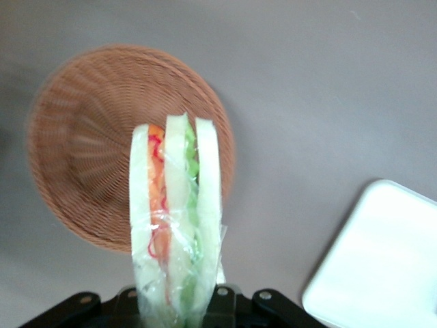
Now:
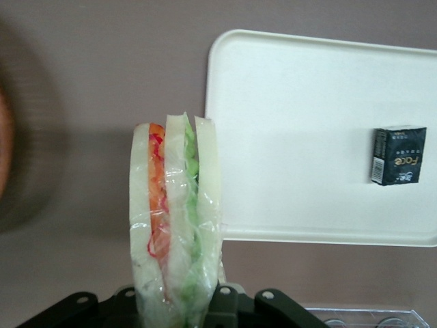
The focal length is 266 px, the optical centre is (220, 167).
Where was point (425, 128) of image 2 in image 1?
out of view
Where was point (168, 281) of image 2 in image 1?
moved
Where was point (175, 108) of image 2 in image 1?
[322, 211]
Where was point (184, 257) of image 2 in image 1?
moved
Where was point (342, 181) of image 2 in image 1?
[419, 307]
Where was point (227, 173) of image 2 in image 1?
[337, 269]
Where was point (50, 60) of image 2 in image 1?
[254, 149]
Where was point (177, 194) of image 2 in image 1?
moved
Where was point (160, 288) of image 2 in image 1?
moved
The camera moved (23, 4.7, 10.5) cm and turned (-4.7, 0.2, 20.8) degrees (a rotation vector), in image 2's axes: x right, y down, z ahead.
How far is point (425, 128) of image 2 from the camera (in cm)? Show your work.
Match in image 1: out of view, so can't triangulate
Depth by eye ≈ 32.5 cm
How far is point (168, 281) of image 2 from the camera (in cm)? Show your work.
Match in image 1: it moved, so can't triangulate
Depth by eye ≈ 11.5 cm
